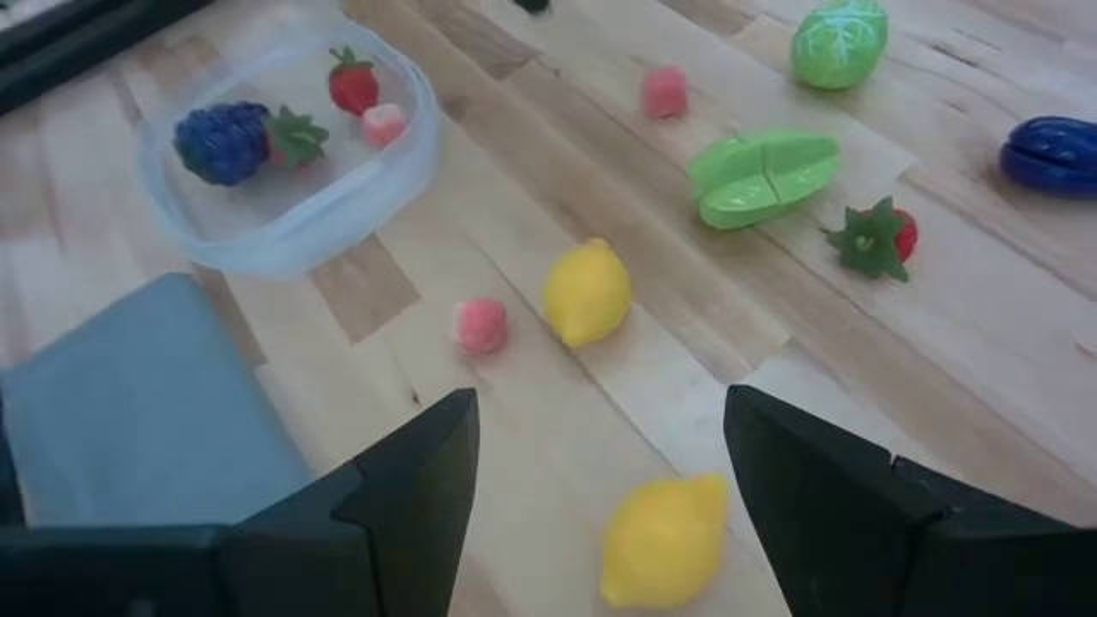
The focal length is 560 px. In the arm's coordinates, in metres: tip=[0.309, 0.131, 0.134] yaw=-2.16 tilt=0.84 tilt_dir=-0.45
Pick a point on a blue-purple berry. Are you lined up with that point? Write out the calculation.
Blue-purple berry: at (225, 141)
Spot straight below the gripper: (625, 500)
Gap right in the picture ≈ -0.232 m
Gap up in the picture ≈ 0.213 m
Picture right, in the arm's axes = (cos(yaw), sin(yaw)) = (cos(-2.16), sin(-2.16)) = (-0.556, -0.831)
Picture up, in the arm's axes = (-sin(yaw), cos(yaw)) = (0.831, -0.556)
Move = gap right * picture right + gap up * picture up = -0.232 * (-0.556, -0.831) + 0.213 * (0.831, -0.556) = (0.306, 0.074) m
New position = tip + move = (0.309, 0.131) + (0.306, 0.074) = (0.615, 0.205) m
Distance to move = sqrt(0.306^2 + 0.074^2) = 0.315 m
Lined up (within 0.02 m)? 0.315 >= 0.02, so no
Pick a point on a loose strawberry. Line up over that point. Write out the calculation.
Loose strawberry: at (875, 235)
Spot straight below the gripper: (625, 500)
Gap right in the picture ≈ 0.122 m
Gap up in the picture ≈ 0.116 m
Picture right, in the arm's axes = (cos(yaw), sin(yaw)) = (cos(-2.16), sin(-2.16)) = (-0.556, -0.831)
Picture up, in the arm's axes = (-sin(yaw), cos(yaw)) = (0.831, -0.556)
Move = gap right * picture right + gap up * picture up = 0.122 * (-0.556, -0.831) + 0.116 * (0.831, -0.556) = (0.029, -0.166) m
New position = tip + move = (0.309, 0.131) + (0.029, -0.166) = (0.338, -0.035) m
Distance to move = sqrt(0.029^2 + (-0.166)^2) = 0.169 m
Lined up before the move (within 0.02 m)? 0.169 >= 0.02, so no
